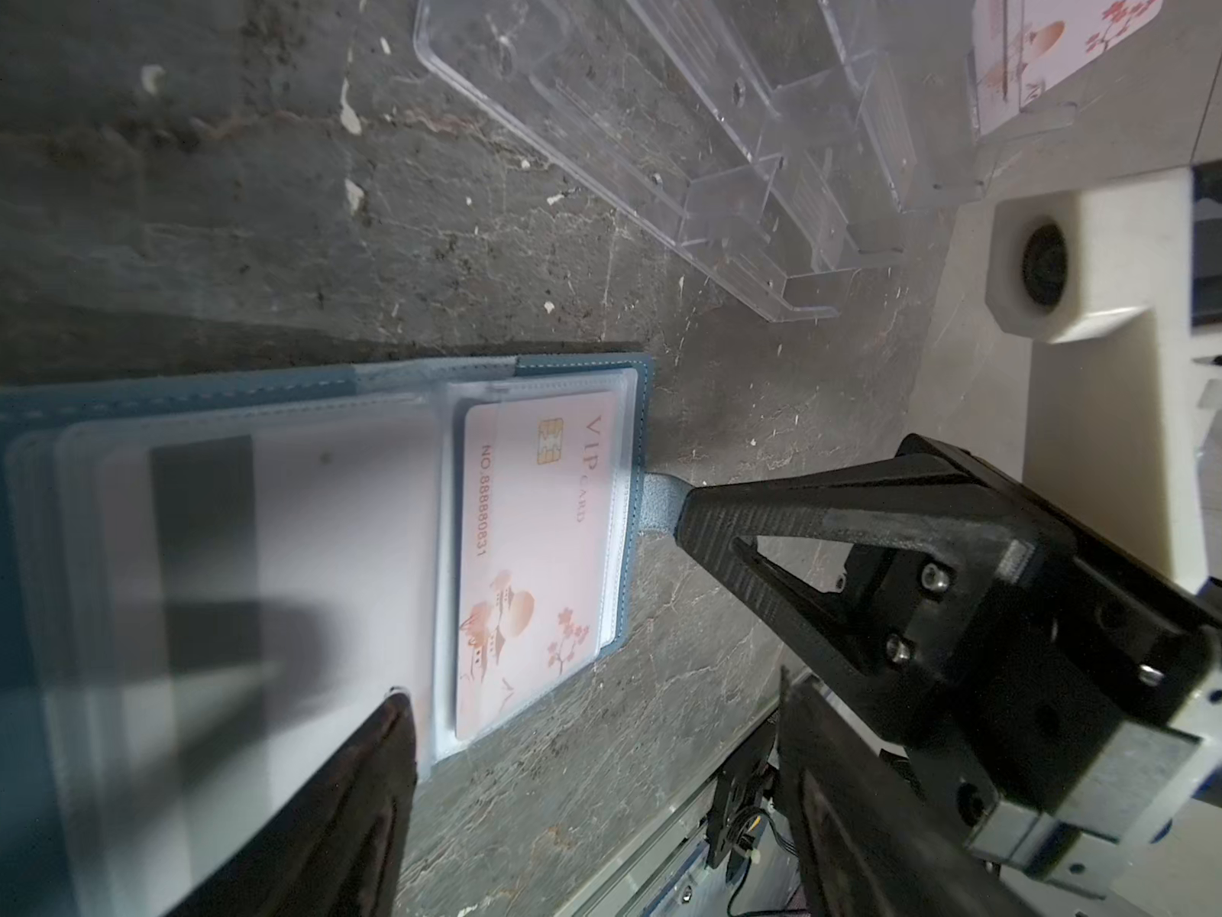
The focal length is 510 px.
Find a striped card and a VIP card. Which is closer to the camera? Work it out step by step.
Striped card: pixel (269, 555), depth ≈ 9.0 cm
VIP card: pixel (537, 555), depth ≈ 14.6 cm
Compare the depths: 9.0 < 14.6
Closer to the camera: striped card
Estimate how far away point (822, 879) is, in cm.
7.9
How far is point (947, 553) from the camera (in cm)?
12.4
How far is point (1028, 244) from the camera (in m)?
0.125
